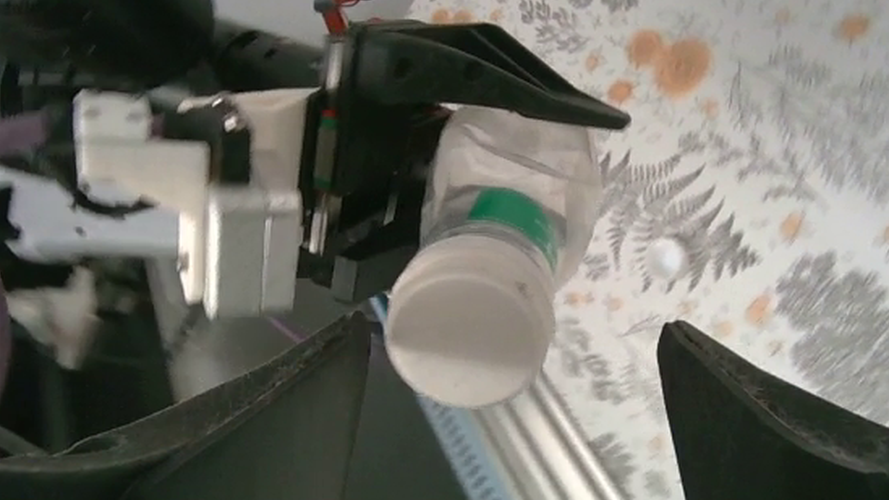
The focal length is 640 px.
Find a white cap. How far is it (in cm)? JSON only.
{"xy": [472, 321], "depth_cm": 14.8}
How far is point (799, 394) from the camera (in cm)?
9.8
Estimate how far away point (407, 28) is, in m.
0.217
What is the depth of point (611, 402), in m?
0.483
